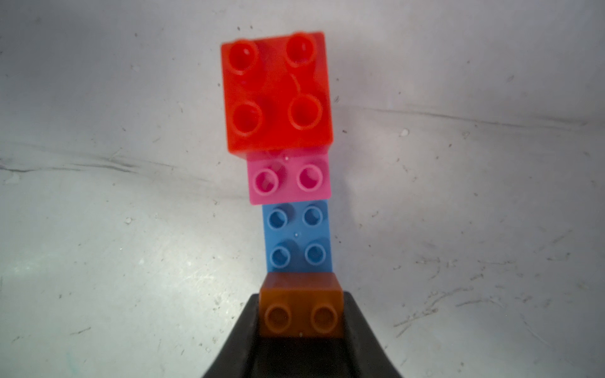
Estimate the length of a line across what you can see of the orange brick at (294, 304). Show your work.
Real size: about 3.0 cm
Endpoints: (259, 304), (343, 305)
Apparent size = sqrt((343 - 259)^2 + (305 - 304)^2) = 84 px
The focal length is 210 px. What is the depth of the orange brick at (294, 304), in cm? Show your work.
Depth = focal length * real size / apparent size = 210 * 3.0 / 84 = 7.5 cm
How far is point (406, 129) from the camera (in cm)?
11.9
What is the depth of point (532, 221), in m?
0.116
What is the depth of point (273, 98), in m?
0.063
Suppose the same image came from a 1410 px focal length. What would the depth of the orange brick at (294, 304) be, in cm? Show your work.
Depth = focal length * real size / apparent size = 1410 * 3.0 / 84 = 50.4 cm
